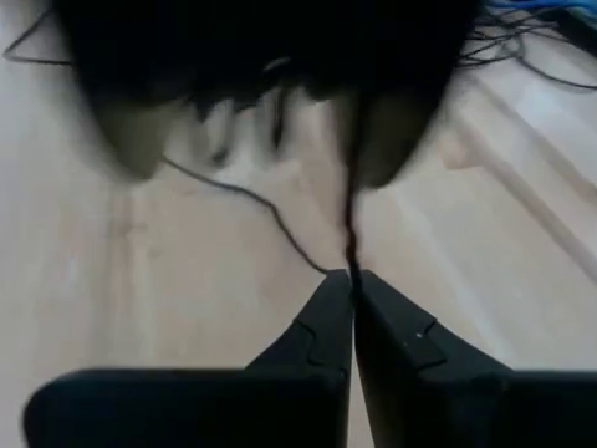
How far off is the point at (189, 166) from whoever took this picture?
0.231m

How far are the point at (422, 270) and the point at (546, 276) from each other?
0.064m

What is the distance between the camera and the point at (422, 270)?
0.193m

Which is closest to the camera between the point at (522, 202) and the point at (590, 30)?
the point at (522, 202)

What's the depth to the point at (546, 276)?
0.195m

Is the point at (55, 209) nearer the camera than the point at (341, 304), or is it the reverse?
the point at (341, 304)

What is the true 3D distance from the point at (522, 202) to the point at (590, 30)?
0.261m

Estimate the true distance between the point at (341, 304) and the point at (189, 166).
0.174m

